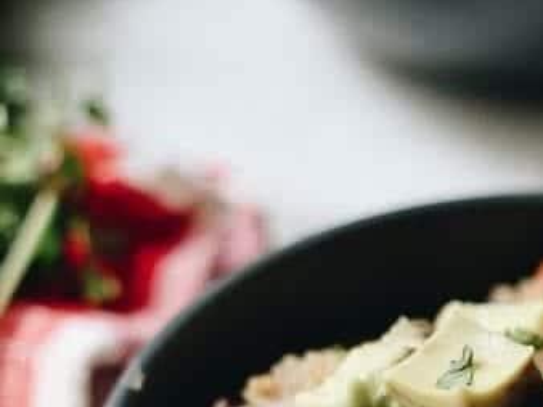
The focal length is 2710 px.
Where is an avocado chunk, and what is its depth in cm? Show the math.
Position in the image: (463, 380)
Opposite edges: (397, 399), (534, 357)
Apparent size = sqrt((534 - 397)^2 + (399 - 357)^2) = 143 px
Actual size: about 2.5 cm
Depth = focal length * actual size / apparent size = 2710 * 2.5 / 143 = 47.4 cm
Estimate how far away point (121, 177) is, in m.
0.64
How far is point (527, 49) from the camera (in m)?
0.65
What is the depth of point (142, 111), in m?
0.69
